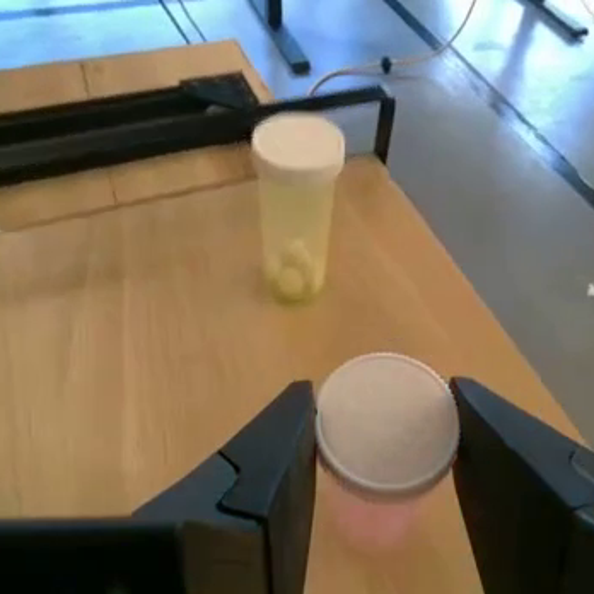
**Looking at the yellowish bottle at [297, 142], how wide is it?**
~23 mm

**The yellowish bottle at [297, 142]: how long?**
~65 mm

